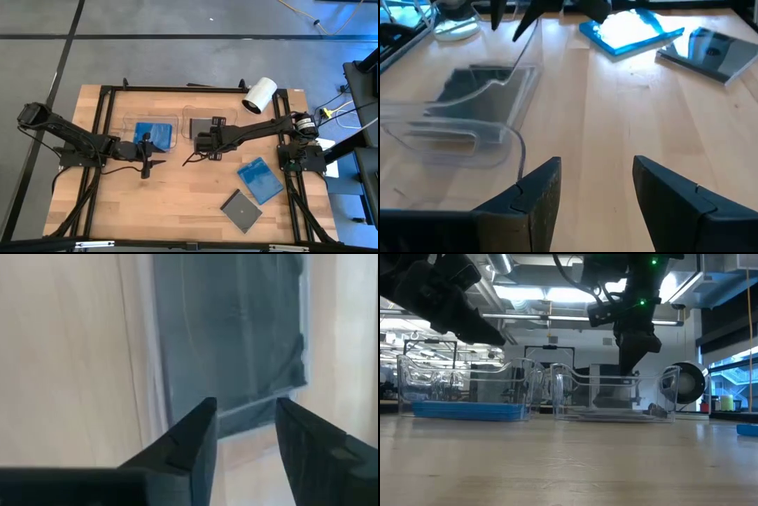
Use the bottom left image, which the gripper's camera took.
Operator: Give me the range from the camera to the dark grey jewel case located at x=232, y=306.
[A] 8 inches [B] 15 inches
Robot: [A] 8 inches
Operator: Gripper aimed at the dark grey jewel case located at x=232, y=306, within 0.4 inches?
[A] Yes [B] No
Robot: [B] No
